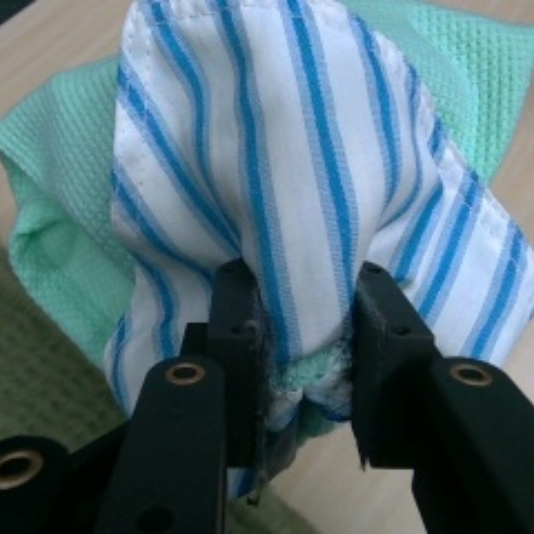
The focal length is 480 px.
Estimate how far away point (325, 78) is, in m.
0.09
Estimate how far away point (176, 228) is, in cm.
11.0
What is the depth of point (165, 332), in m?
0.12
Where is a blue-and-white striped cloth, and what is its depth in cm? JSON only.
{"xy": [292, 170], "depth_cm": 8.7}
